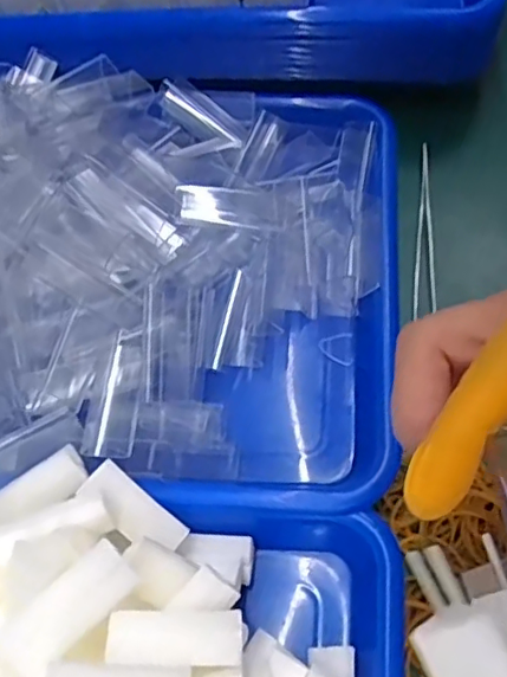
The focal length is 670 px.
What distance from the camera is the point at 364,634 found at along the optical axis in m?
0.274

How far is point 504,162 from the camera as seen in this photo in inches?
16.33

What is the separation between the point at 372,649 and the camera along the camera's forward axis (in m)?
0.267

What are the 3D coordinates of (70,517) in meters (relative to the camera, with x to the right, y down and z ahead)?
(-0.066, 0.067, 0.256)

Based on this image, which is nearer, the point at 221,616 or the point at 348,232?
the point at 221,616

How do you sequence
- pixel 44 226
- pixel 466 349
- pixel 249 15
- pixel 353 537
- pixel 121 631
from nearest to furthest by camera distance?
pixel 466 349 → pixel 121 631 → pixel 353 537 → pixel 44 226 → pixel 249 15

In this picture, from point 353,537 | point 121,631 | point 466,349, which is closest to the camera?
point 466,349

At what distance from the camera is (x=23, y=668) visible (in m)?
0.223

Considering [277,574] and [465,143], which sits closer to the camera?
[277,574]

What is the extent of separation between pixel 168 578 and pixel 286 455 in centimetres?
8.7

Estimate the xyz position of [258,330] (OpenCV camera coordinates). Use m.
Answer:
(0.004, -0.004, 0.343)

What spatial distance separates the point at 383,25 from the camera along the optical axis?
0.377m

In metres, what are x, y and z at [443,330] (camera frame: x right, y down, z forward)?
(0.058, -0.002, 0.198)

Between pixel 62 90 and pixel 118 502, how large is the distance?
9.48 inches

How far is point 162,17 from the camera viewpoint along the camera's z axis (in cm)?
39.4

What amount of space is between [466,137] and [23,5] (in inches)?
10.95

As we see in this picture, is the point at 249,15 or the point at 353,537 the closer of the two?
the point at 353,537

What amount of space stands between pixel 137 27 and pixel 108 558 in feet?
0.988

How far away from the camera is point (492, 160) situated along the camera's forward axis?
0.414 metres

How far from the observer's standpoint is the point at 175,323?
1.092ft

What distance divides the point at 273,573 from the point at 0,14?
1.162 feet

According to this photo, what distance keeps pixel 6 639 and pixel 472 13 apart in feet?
1.222

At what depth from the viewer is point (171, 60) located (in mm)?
408
